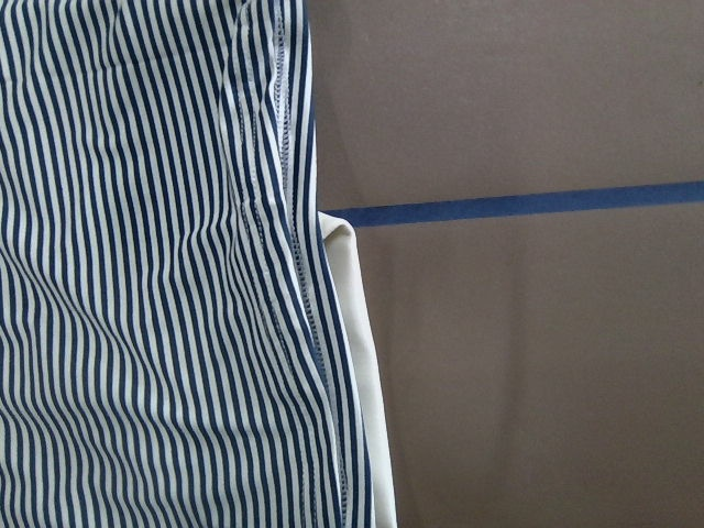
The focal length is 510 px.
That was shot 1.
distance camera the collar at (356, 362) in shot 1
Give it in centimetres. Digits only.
25.1
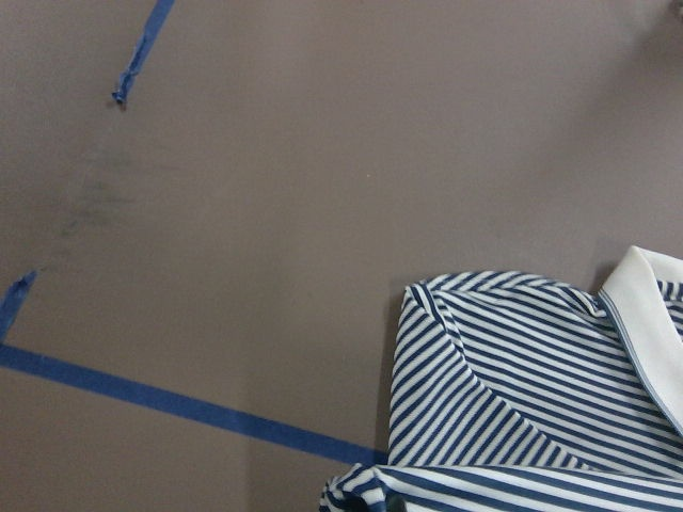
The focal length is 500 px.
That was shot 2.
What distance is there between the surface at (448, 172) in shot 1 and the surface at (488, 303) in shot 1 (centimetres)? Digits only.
6.9
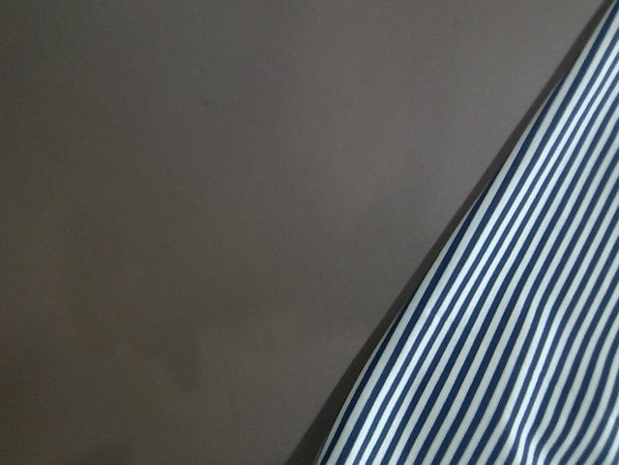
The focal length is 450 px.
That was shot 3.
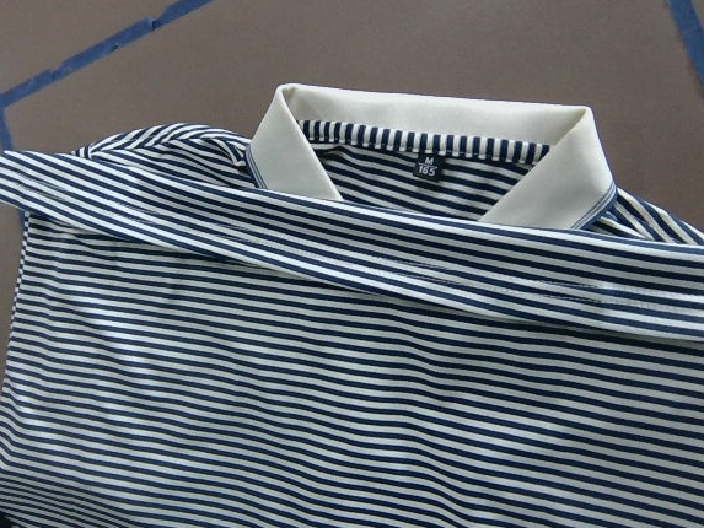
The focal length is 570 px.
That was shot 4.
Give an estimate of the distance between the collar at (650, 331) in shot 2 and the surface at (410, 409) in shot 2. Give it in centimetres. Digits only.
14.9
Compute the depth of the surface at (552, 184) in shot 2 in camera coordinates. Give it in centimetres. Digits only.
32.6
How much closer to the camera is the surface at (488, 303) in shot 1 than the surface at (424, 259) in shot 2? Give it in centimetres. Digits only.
3.9
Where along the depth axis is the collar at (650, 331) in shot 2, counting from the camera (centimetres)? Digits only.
28.4
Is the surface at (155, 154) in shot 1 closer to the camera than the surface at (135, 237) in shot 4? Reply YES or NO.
YES
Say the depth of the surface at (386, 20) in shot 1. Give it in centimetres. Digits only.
25.8
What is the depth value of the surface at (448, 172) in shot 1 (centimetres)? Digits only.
25.6
